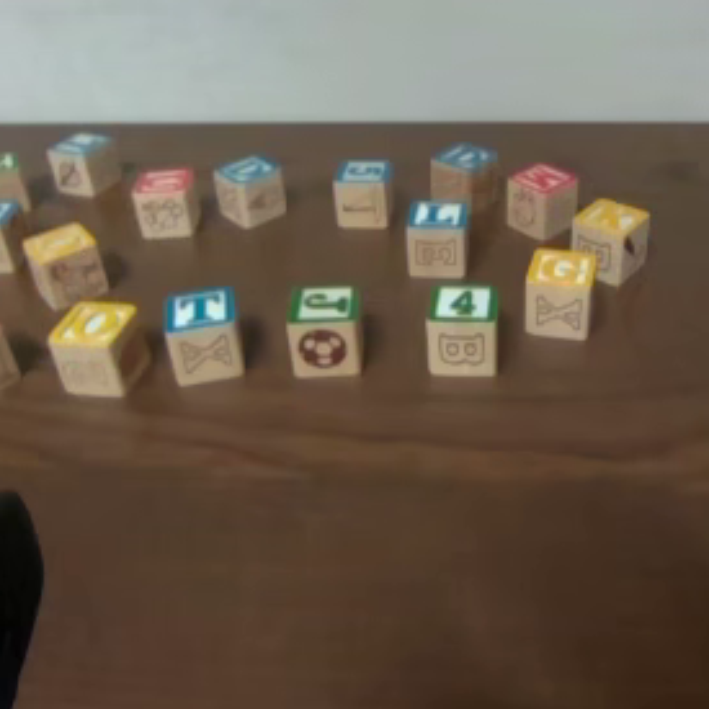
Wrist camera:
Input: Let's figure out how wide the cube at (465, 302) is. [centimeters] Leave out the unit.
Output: 2.9
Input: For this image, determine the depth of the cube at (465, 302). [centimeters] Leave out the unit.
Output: 37.2
